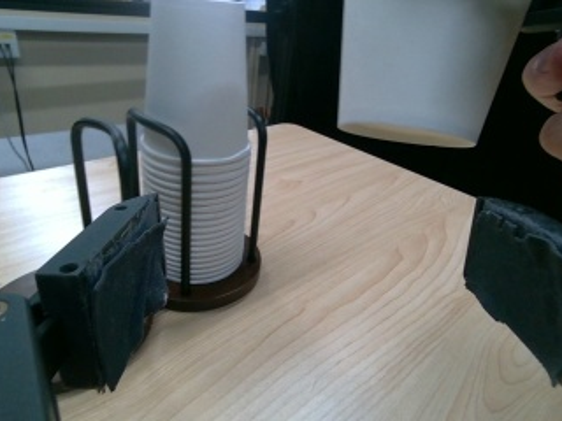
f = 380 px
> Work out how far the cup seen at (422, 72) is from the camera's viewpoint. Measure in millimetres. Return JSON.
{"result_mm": 129}
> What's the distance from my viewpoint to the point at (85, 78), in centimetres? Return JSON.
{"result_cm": 138.7}
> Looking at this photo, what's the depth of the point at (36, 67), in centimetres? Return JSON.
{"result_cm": 126.5}
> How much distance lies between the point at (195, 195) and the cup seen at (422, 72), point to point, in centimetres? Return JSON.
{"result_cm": 15.7}
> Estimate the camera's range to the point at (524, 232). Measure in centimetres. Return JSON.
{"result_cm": 8.2}
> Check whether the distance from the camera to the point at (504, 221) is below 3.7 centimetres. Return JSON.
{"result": false}
